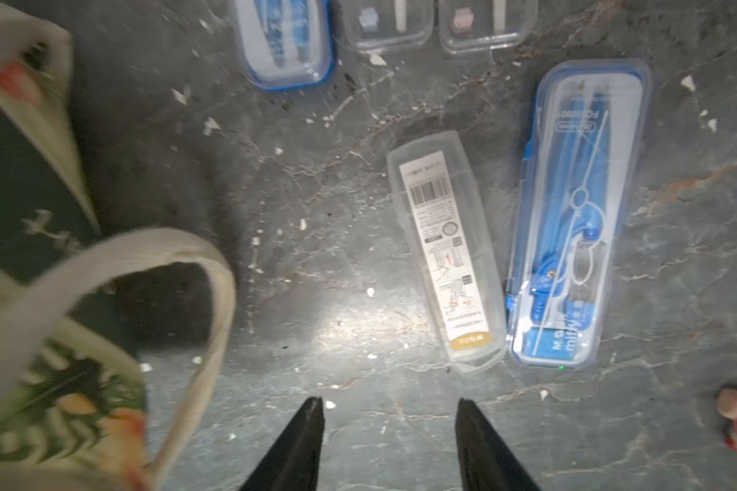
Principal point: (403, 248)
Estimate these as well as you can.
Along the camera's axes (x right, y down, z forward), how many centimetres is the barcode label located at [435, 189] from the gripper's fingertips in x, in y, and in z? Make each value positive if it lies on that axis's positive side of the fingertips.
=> [2.3, -8.4, 7.4]
